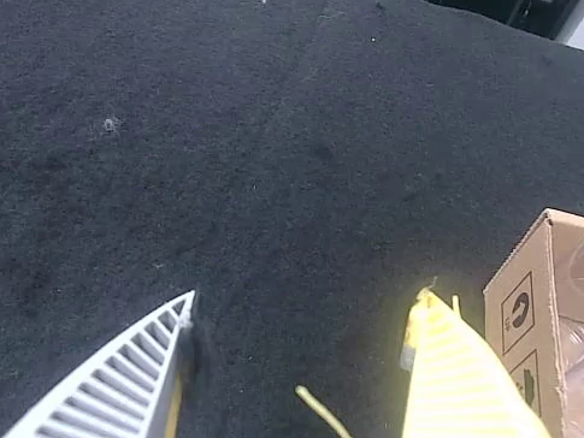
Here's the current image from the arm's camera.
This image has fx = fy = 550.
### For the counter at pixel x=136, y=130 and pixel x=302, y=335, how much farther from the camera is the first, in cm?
6.2

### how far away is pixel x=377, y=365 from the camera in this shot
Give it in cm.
20.7

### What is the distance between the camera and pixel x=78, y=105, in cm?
27.9

